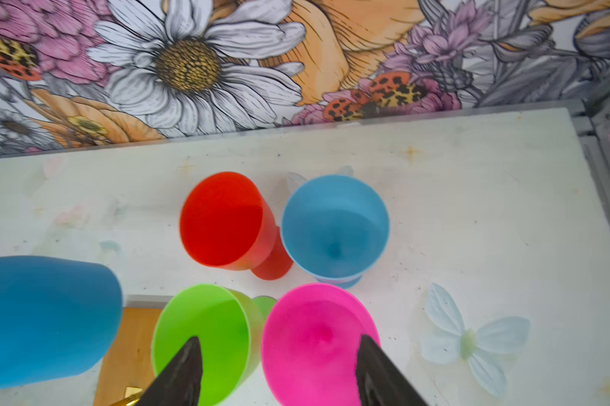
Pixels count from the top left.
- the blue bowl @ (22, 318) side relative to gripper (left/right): Left
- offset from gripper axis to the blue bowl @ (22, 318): Left: 144 millimetres, then down: 31 millimetres
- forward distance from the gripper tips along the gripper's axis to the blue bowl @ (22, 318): 42 millimetres
